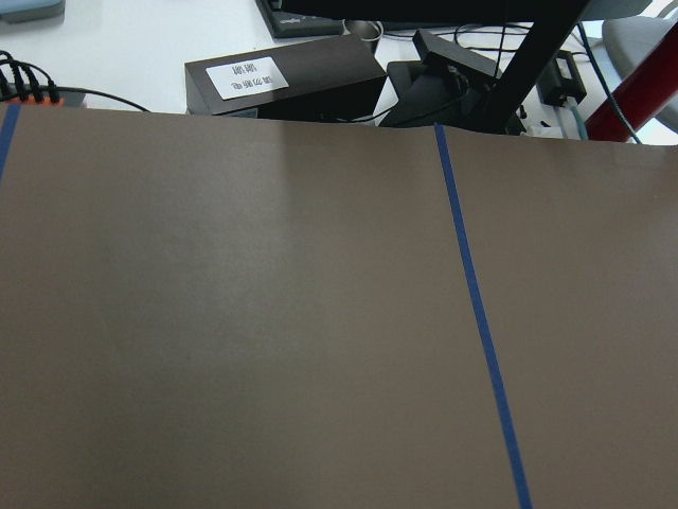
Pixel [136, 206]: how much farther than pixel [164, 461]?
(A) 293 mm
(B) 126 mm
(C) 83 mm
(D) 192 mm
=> C
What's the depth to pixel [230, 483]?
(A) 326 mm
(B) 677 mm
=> A
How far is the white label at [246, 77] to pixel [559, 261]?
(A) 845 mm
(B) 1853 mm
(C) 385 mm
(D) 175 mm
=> C
